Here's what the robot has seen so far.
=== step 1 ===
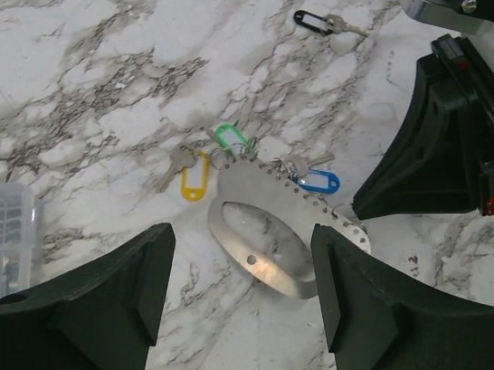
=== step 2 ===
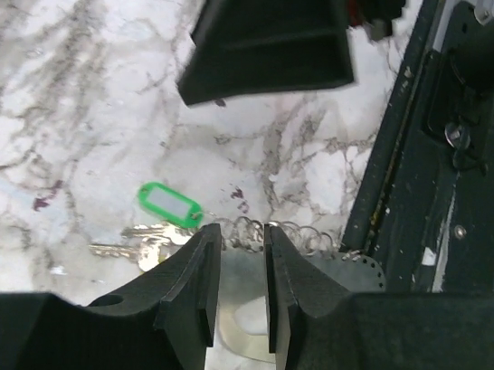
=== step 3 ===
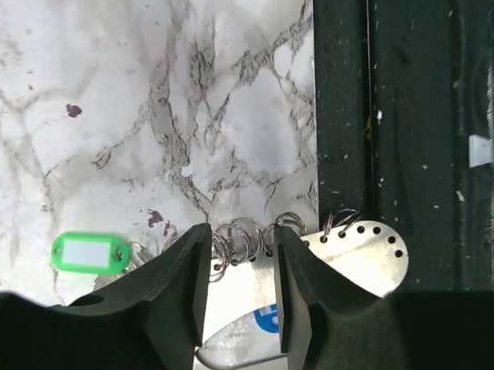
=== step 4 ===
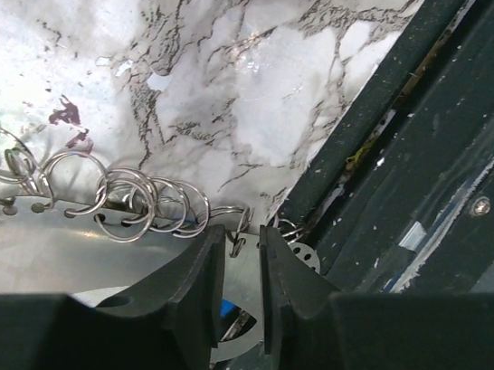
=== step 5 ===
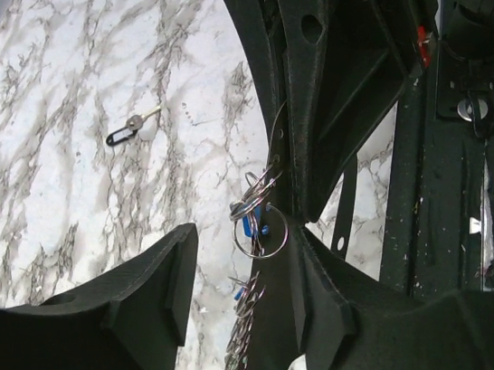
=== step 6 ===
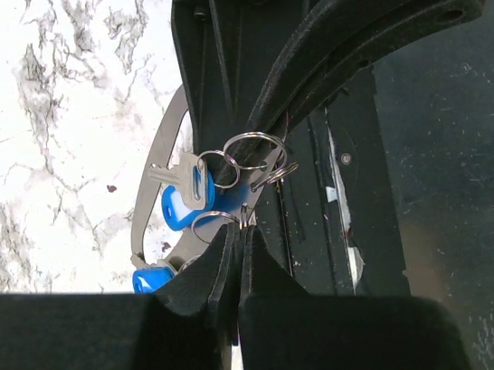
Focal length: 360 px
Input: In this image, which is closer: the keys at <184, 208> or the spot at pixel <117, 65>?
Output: In the comparison between the keys at <184, 208> and the spot at pixel <117, 65>, the closer to the camera is the keys at <184, 208>.
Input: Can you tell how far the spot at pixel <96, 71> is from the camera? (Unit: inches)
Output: Looking through the camera, the spot at pixel <96, 71> is about 15 inches away.
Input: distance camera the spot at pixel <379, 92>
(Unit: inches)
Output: The spot at pixel <379, 92> appears at a camera distance of 16 inches.
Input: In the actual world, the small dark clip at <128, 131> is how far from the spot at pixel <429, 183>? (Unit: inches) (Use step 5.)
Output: The estimated distance from the spot at pixel <429, 183> to the small dark clip at <128, 131> is 15 inches.
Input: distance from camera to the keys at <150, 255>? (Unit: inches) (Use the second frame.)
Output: The keys at <150, 255> sit 10 inches from the camera.
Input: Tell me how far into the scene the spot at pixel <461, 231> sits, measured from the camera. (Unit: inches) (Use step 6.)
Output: Relative to the camera, the spot at pixel <461, 231> sits at a depth of 15 inches.
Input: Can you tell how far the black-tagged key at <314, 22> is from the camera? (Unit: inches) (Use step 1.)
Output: Along the camera's viewing axis, the black-tagged key at <314, 22> is 16 inches out.
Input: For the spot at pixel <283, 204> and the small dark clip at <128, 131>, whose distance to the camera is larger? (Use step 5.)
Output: Seen from the camera, of the spot at pixel <283, 204> and the small dark clip at <128, 131> the further one is the small dark clip at <128, 131>.
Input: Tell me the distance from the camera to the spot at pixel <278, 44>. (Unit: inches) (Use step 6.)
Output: By my estimate, the spot at pixel <278, 44> is 5 inches from the camera.
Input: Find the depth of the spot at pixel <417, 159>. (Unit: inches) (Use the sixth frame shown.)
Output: From where the picture was taken, the spot at pixel <417, 159> is about 16 inches away.
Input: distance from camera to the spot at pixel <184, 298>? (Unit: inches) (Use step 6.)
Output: Seen from the camera, the spot at pixel <184, 298> lies at a depth of 3 inches.
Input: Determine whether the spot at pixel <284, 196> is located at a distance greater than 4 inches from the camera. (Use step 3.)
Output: Yes.
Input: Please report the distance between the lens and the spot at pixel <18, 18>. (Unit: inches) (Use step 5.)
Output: The z-distance from the camera to the spot at pixel <18, 18> is 26 inches.
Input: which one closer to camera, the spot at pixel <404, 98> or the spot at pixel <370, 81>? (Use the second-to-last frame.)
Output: Of the spot at pixel <404, 98> and the spot at pixel <370, 81>, nearest the camera position is the spot at pixel <370, 81>.
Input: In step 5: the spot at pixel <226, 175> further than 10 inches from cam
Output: Yes.
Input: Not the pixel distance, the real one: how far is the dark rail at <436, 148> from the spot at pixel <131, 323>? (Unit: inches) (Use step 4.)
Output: The real-world distance between the dark rail at <436, 148> and the spot at pixel <131, 323> is approximately 7 inches.
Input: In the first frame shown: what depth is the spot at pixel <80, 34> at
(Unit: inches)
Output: The spot at pixel <80, 34> has a depth from the camera of 14 inches.
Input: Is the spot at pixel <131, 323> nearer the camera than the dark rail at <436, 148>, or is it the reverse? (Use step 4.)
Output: In the depth comparison of the spot at pixel <131, 323> and the dark rail at <436, 148>, the closer one is the spot at pixel <131, 323>.
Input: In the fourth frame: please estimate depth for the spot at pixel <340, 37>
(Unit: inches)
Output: The spot at pixel <340, 37> appears at a camera distance of 6 inches.
